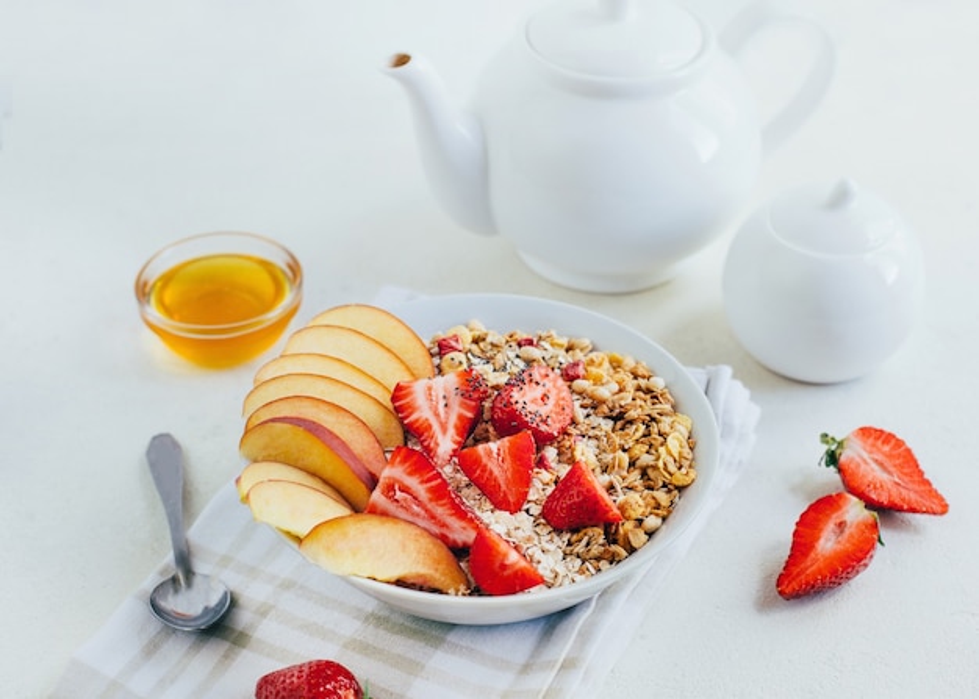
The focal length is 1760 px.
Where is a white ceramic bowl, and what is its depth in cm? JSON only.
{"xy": [601, 338], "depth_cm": 75.2}
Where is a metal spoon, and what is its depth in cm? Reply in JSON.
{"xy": [185, 584], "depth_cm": 68.0}
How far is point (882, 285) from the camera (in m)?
0.753
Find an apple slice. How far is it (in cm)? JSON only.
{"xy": [383, 552], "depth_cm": 63.1}
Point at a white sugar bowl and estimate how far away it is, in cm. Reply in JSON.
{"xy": [823, 282], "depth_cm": 75.1}
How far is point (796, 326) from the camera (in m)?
0.767
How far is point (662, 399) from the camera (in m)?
0.714
